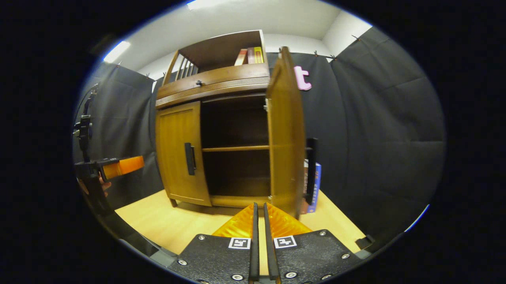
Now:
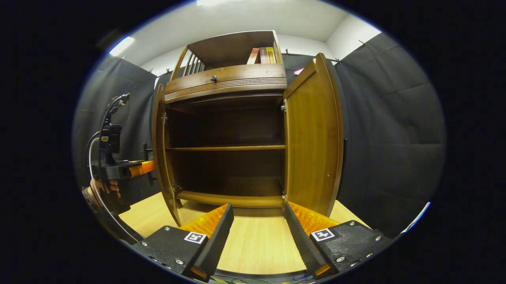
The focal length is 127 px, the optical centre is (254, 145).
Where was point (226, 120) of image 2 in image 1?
[219, 122]
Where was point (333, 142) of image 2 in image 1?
[294, 142]
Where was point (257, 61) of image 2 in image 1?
[245, 62]
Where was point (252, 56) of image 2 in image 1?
[240, 57]
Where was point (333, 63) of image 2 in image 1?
[329, 60]
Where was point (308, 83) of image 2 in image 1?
[278, 81]
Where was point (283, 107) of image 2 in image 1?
[265, 107]
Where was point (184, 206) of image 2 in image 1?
[178, 206]
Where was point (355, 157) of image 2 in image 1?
[353, 156]
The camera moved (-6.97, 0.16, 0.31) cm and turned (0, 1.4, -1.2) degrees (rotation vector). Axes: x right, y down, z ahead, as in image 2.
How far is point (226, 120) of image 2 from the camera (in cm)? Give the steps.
In image 1: (219, 122)
Lens distortion: small
With the camera's turn undone = (219, 122) rotated by (0, -1.4, 1.2) degrees = (216, 121)
Parallax in x = 216 - 226 = -10 px
Pixels from centre = 216 - 254 = -38 px
Depth = (focal length * move right - pixels from centre * move ahead) / parallax = (127 * (-6.97) - (-38) * 0.31) / (-10) = (-885.19 - (-11.78)) / (-10) = -873.41 / (-10) = 87.3 cm
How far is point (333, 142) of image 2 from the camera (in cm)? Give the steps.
In image 1: (294, 142)
Lens distortion: too large to triangulate
Depth: about 16.8 cm
